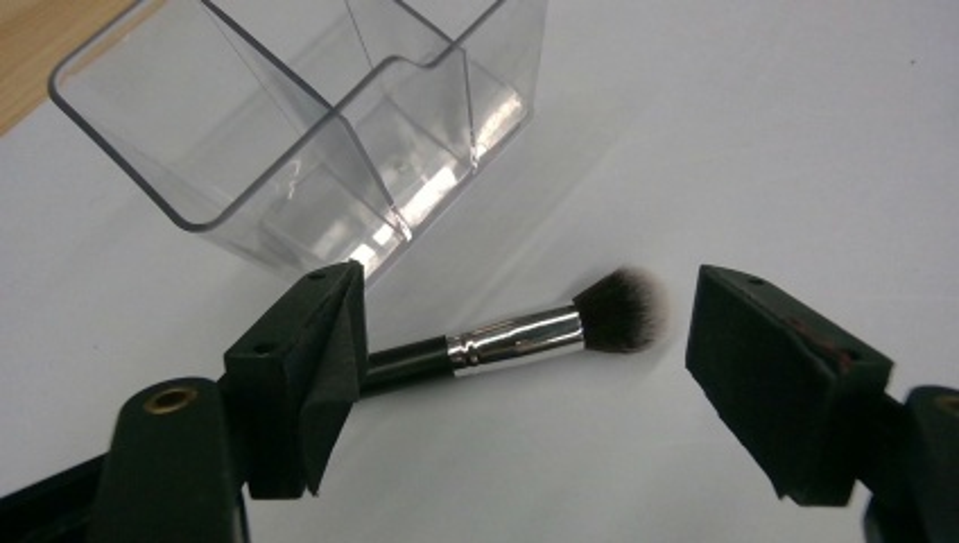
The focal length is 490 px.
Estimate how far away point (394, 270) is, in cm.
20.8
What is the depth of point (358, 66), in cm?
22.8
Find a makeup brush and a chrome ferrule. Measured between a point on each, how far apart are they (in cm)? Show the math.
Makeup brush: at (611, 322), depth ≈ 18.2 cm
Chrome ferrule: at (507, 345), depth ≈ 18.4 cm
Gap in the image plane ≈ 3.9 cm
Depth gap = 18.4 − 18.2 = 0.2 cm
Straight-line distance = √(gap in the image plane² + depth gap²) = √(3.9² + 0.2²) = 3.9 cm
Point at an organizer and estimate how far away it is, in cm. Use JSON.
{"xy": [301, 141], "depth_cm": 11.1}
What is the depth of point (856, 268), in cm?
20.4
